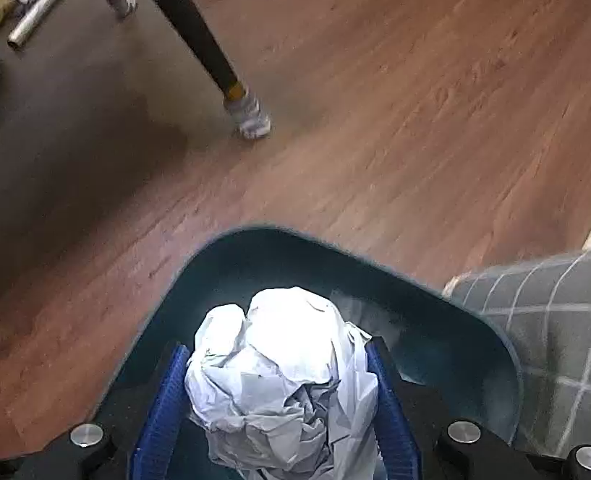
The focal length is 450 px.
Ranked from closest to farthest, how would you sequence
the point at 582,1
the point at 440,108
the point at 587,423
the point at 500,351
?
the point at 587,423 < the point at 500,351 < the point at 440,108 < the point at 582,1

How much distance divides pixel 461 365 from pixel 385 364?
0.208 m

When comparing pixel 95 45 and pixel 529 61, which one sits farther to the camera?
pixel 95 45

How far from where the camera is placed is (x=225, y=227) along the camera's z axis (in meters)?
0.611

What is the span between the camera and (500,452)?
6.8 centimetres

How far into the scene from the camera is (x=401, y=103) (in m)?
0.664

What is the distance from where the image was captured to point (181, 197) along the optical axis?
2.103ft

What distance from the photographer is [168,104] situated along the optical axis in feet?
2.383

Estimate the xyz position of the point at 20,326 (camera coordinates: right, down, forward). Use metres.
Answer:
(-0.424, 0.136, 0.585)

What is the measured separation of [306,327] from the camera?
11.4 centimetres

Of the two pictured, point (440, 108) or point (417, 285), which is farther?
point (440, 108)

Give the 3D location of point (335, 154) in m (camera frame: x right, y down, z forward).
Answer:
(0.058, -0.125, 0.639)

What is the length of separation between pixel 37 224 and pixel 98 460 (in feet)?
2.345

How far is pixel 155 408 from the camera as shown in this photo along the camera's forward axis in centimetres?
8.6

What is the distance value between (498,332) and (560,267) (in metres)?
0.049

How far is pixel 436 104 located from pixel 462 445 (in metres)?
0.666

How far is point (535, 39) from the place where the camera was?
0.701 meters

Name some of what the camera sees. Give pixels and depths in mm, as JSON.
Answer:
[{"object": "crumpled white paper ball", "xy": [287, 397], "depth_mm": 103}]
